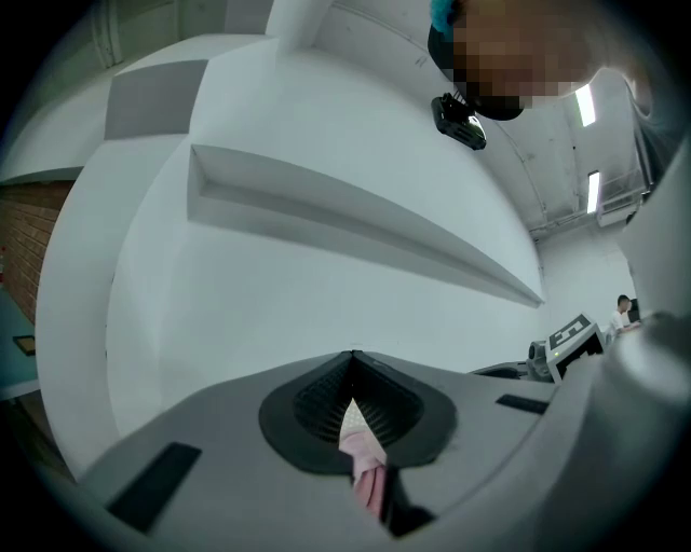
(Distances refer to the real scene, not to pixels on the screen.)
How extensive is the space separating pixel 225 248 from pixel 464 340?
3.744 feet

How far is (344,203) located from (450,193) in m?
0.548

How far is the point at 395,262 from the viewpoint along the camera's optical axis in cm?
63.7

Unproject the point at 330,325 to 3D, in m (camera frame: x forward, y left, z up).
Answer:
(0.478, 0.054, -0.156)

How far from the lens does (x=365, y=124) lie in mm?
509

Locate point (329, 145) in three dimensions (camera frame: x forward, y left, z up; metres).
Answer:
(0.408, 0.056, 0.383)

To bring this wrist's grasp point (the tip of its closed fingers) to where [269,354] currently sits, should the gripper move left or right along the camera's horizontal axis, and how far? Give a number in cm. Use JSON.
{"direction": "left", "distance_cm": 22.2}

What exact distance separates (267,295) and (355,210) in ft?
1.282

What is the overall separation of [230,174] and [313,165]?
0.254 m

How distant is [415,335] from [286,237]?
597 millimetres

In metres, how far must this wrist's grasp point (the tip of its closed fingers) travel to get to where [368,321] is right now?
0.441

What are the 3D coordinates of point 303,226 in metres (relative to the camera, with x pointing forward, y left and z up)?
(0.505, 0.144, 0.152)

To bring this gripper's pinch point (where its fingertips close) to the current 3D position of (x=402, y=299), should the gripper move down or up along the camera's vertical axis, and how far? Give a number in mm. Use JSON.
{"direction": "down", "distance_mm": 46}

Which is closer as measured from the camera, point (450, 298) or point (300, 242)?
point (300, 242)

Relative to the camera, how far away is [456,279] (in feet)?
2.651

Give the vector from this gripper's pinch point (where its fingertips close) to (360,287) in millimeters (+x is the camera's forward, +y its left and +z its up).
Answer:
(437, -31, 7)

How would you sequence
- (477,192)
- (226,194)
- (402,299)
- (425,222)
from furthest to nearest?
(477,192), (402,299), (425,222), (226,194)

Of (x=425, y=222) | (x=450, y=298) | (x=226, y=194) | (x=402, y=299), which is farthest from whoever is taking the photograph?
(x=450, y=298)

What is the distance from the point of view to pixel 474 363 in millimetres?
770

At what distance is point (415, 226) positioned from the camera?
0.586m

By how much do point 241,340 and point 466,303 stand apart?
3.516ft

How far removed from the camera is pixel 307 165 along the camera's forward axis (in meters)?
0.365

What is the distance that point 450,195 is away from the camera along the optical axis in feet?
2.147

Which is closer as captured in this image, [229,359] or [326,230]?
[229,359]

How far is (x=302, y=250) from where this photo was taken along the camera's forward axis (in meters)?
0.490

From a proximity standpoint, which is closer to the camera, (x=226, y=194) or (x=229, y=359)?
(x=229, y=359)

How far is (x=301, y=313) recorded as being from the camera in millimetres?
450
